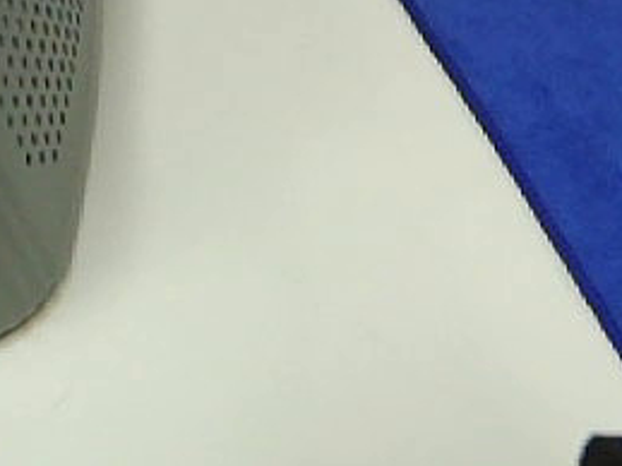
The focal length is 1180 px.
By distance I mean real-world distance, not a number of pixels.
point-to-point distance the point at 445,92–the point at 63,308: 18.3 centimetres
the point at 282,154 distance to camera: 49.8 centimetres
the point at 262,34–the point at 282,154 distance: 7.8 centimetres
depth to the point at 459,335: 42.8 centimetres
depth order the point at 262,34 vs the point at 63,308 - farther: The point at 262,34
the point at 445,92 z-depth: 50.5 centimetres
